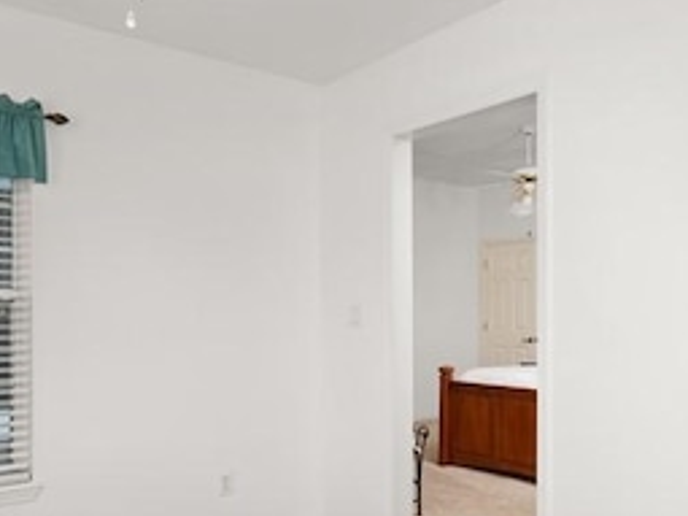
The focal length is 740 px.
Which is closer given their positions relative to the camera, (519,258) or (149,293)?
(149,293)

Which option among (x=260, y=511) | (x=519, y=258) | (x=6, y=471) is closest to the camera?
(x=6, y=471)

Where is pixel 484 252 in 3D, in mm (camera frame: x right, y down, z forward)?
(1595, -49, 8055)

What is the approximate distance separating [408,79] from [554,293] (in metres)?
1.46

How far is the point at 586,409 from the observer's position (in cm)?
270

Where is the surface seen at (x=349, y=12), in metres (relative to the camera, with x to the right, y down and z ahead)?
(0.06, -1.08, 3.44)

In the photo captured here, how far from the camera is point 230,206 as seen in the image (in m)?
4.13

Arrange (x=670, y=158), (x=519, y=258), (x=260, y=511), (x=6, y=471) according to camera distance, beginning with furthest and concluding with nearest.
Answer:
1. (x=519, y=258)
2. (x=260, y=511)
3. (x=6, y=471)
4. (x=670, y=158)

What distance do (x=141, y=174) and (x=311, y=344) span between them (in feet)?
4.24

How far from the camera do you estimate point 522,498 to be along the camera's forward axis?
4949mm

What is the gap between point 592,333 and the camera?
2.70m

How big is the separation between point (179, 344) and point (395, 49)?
6.08 feet

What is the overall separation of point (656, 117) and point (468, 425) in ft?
13.0

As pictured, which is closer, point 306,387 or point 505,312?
point 306,387

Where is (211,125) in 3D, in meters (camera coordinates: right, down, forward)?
(-0.64, -0.67, 4.11)

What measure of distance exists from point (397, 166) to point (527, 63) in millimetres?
1025

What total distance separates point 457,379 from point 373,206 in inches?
103

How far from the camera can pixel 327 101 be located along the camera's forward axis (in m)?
4.44

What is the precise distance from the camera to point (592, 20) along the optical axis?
278 cm

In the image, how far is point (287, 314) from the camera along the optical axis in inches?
168

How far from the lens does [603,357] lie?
8.69 feet

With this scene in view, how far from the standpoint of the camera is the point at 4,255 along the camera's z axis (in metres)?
3.54

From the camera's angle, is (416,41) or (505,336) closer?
(416,41)
